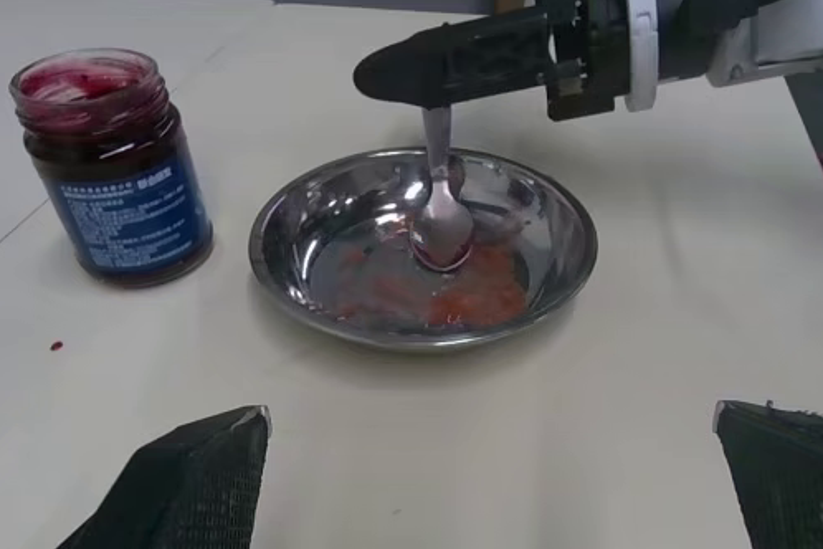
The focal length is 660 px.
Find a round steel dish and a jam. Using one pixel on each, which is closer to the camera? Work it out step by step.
Round steel dish: at (333, 260), depth ≈ 28.2 cm
Jam: at (104, 141), depth ≈ 23.0 cm
Comparison: 23.0 < 28.2
Answer: jam
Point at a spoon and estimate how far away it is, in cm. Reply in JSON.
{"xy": [443, 227], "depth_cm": 28.4}
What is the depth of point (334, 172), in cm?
29.3
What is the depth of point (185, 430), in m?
0.09
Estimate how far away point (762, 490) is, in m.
0.09
